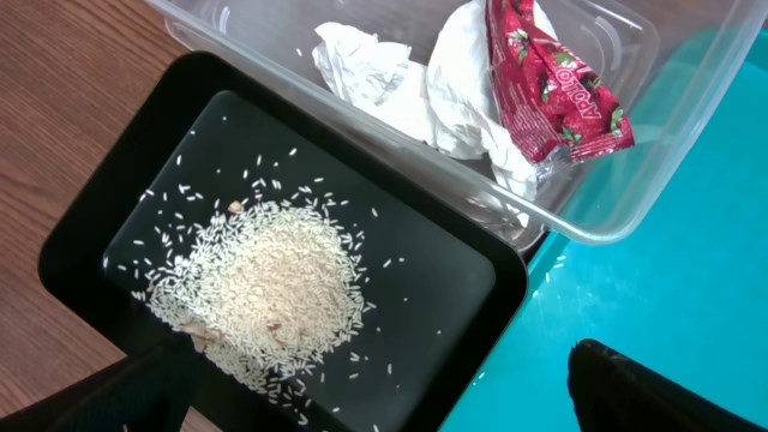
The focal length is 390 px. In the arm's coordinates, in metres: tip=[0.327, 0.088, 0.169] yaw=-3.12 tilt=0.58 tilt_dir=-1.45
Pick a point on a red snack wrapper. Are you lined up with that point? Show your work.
Red snack wrapper: at (558, 107)
Where the gripper would land: (401, 297)
Error right in the image ≈ 0.086 m
Error up in the image ≈ 0.107 m
Image right, in the arm's axes = (cos(yaw), sin(yaw)) = (cos(-3.12), sin(-3.12)) = (-1.000, -0.022)
Image up, in the arm's axes = (-sin(yaw), cos(yaw)) = (0.022, -1.000)
Move = error right × image right + error up × image up = 0.086 × (-1.000, -0.022) + 0.107 × (0.022, -1.000) = (-0.084, -0.109) m
Target = tip + move = (0.327, 0.088) + (-0.084, -0.109) = (0.243, -0.021) m
Length of the move = √((-0.084)² + (-0.109)²) = 0.138 m
Lined up (within 0.02 m)? 0.138 ≥ 0.02, so no
